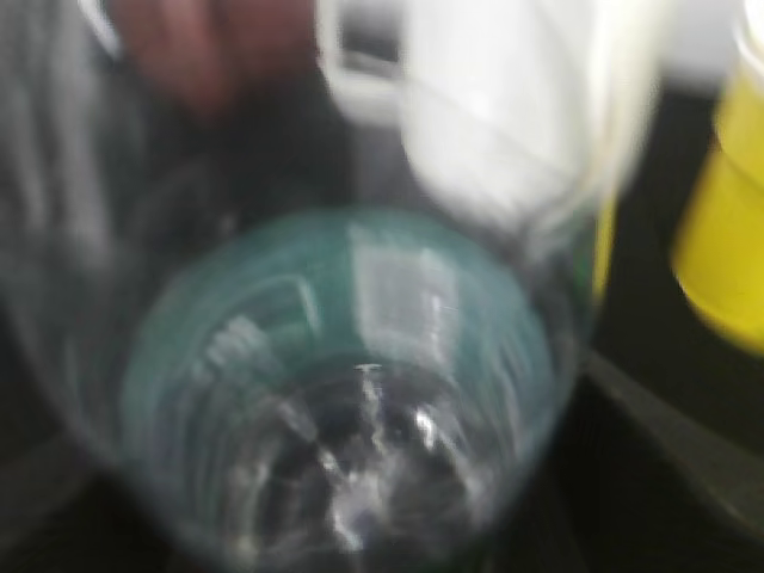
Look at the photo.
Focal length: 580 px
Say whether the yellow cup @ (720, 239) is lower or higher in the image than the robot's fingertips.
higher
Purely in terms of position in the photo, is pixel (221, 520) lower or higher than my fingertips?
lower
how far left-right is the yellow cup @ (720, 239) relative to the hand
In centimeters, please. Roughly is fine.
9 to the right
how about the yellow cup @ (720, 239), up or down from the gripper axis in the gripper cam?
up
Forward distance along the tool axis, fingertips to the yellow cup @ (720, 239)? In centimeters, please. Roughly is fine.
4
